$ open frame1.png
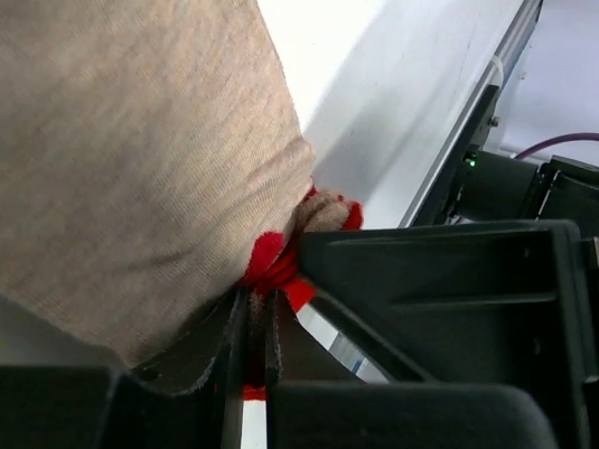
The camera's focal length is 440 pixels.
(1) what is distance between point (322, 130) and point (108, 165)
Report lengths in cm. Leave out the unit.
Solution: 9.8
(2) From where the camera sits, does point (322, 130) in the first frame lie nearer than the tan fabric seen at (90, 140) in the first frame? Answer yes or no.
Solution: No
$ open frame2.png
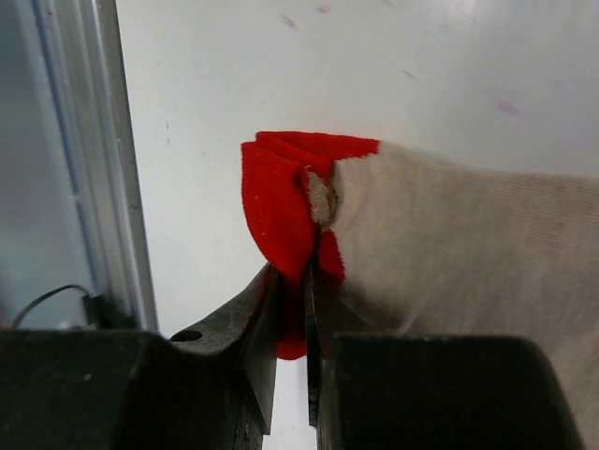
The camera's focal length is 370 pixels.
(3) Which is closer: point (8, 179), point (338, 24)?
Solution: point (338, 24)
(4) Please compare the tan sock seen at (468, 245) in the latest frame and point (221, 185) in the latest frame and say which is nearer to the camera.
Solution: tan sock seen at (468, 245) in the latest frame
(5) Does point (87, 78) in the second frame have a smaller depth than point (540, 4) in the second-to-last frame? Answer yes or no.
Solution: Yes
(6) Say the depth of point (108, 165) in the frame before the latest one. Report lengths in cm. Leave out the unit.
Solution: 8.5
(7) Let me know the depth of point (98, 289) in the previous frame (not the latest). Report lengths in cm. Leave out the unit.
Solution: 9.1
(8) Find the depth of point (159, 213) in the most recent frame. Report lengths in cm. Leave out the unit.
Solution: 21.4
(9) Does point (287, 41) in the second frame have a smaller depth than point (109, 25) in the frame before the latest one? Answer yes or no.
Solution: No
